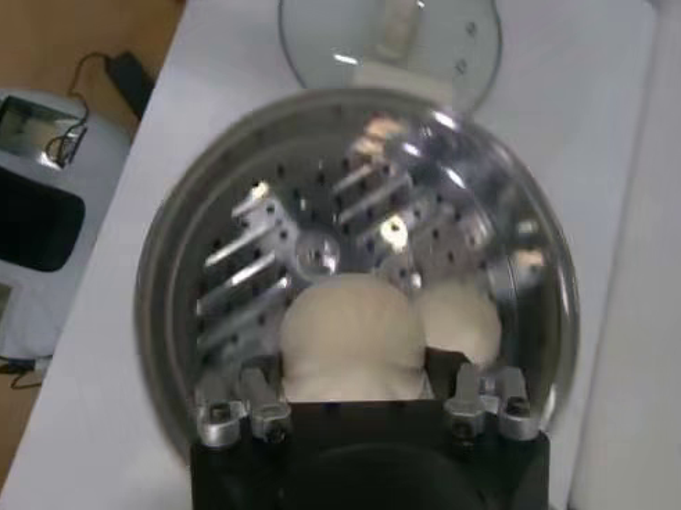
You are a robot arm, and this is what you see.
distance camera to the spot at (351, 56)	56.2 cm.
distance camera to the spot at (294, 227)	37.1 cm.
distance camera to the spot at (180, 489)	46.5 cm.
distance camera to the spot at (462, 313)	33.9 cm.
